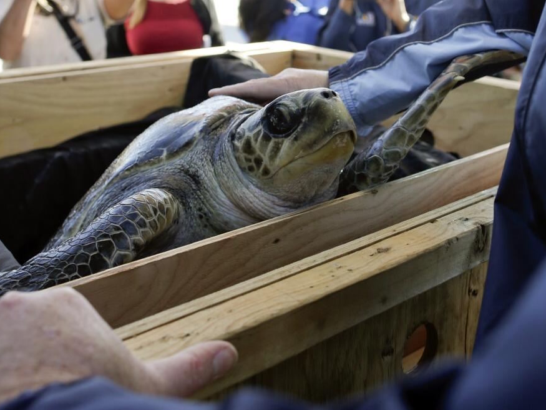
the wooden plank at pixel (297, 267) camera depth: 81.2 centimetres
depth of the wooden crate side panel at pixel (284, 241): 90.6 centimetres
the sea turtle depth (from camera): 112.7 centimetres
the spot at pixel (394, 80) depth (from camera): 108.1 centimetres
distance between the wooden plank at pixel (297, 267) and the wooden crate side panel at pixel (284, 241): 9.5 centimetres
the spot at pixel (319, 302) depth: 75.3 centimetres
the spot at pixel (462, 47) camera depth: 101.4 centimetres
